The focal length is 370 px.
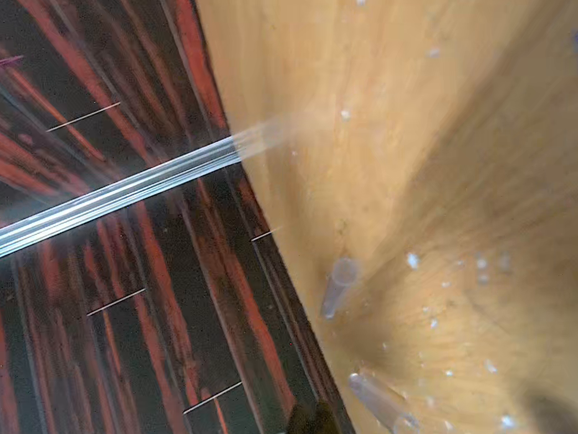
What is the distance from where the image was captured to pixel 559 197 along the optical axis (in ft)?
0.199

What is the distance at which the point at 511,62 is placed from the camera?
6.0 centimetres

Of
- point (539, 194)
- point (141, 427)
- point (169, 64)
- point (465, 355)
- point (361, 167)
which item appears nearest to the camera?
point (539, 194)

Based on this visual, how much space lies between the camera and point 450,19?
6.9 centimetres

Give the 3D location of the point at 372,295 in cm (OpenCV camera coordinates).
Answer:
(4.4, 3.8, 19.2)

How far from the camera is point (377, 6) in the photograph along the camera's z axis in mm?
90

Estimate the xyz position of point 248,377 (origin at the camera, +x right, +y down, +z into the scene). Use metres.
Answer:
(-0.073, 0.280, 0.708)

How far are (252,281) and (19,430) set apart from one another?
1.536 ft

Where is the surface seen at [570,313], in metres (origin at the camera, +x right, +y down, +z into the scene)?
(0.053, 0.017, 0.068)

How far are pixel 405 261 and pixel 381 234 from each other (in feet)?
0.055

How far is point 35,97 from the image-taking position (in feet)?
1.689

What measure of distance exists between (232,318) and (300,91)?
0.621m

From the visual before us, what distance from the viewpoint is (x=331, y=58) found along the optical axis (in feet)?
0.421

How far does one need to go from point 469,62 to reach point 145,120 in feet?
2.147

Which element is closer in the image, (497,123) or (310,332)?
(497,123)

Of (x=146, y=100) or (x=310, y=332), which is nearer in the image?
(x=146, y=100)

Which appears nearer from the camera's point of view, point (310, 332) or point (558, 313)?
point (558, 313)

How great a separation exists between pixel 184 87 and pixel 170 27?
0.117 metres

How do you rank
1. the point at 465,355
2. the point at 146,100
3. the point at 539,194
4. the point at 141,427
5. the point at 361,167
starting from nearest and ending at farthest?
the point at 539,194, the point at 465,355, the point at 361,167, the point at 146,100, the point at 141,427

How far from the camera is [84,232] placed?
2.595 ft

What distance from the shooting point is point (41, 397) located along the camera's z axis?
697 millimetres

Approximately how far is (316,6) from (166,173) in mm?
726

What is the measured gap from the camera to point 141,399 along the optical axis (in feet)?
2.282
